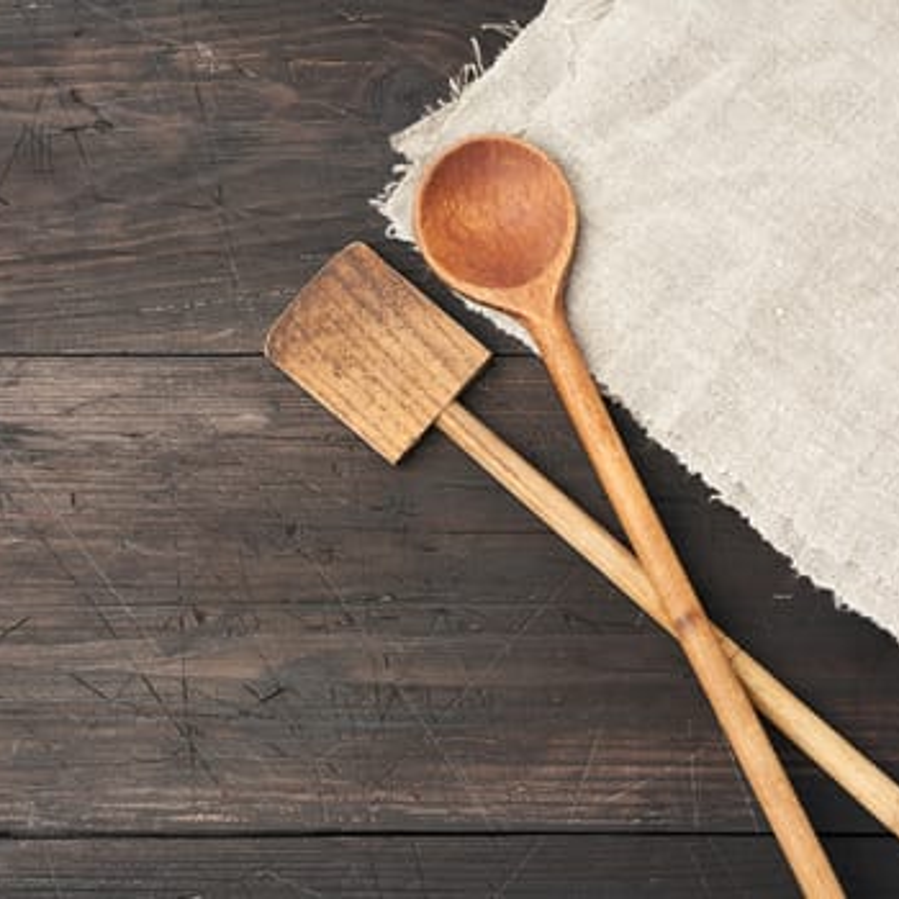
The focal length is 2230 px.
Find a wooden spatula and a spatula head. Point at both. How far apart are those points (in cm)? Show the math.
Wooden spatula: at (425, 384), depth ≈ 78.9 cm
Spatula head: at (373, 350), depth ≈ 78.7 cm
Offset across the image ≈ 2.2 cm
Depth offset = 78.9 - 78.7 = 0.2 cm
Straight-line distance = √(offset across the image² + depth offset²) = √(2.2² + 0.2²) = 2.2 cm
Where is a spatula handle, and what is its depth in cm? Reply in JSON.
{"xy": [748, 666], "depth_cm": 76.6}
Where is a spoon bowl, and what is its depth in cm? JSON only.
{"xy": [499, 224], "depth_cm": 78.9}
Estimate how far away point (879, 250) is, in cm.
77.7
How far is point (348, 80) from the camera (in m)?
0.816
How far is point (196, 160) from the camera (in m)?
0.812
